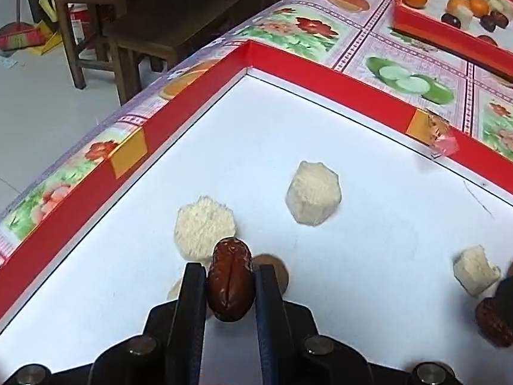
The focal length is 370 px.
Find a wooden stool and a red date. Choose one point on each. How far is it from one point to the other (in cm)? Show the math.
Wooden stool: at (165, 26), depth ≈ 98.9 cm
Red date: at (228, 277), depth ≈ 11.8 cm
Gap across the image ≈ 50.4 cm
Depth gap = 98.9 − 11.8 = 87.1 cm
Distance = √(gap across the image² + depth gap²) = √(50.4² + 87.1²) = 100.6 cm
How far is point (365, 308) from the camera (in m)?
0.157
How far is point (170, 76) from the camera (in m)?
0.278
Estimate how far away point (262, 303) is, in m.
0.097
